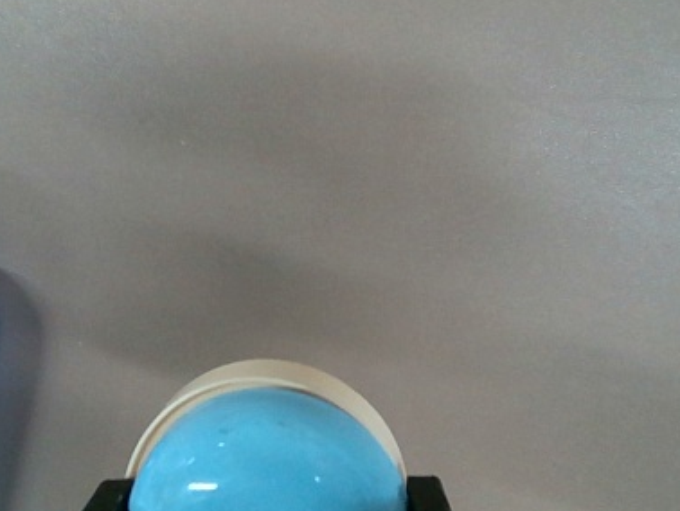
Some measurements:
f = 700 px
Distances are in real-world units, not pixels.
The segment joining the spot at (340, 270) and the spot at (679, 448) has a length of 151 millimetres.
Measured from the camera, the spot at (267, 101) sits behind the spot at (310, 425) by 142 millimetres.
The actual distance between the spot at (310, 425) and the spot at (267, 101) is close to 172 millimetres.
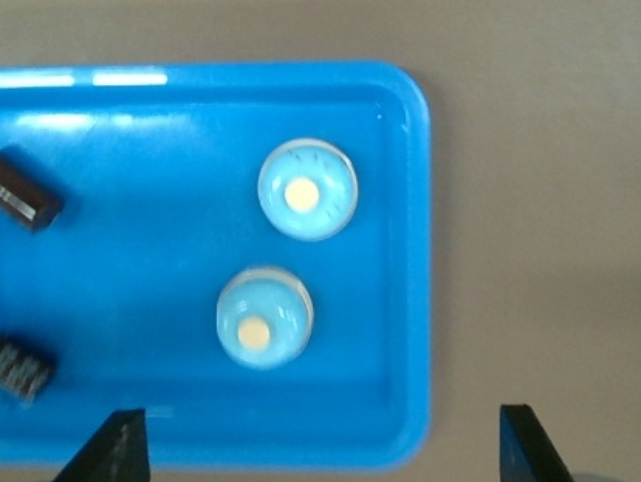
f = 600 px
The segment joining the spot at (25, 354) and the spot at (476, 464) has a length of 325 millimetres.
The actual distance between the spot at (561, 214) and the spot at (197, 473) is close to 318 millimetres.
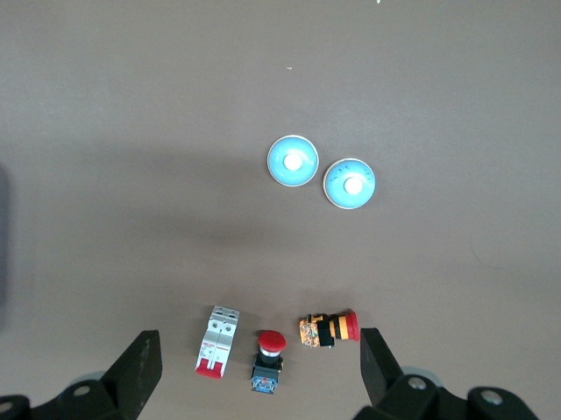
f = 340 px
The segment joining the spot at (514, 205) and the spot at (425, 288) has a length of 155 millimetres.
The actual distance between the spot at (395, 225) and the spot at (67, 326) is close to 482 millimetres.
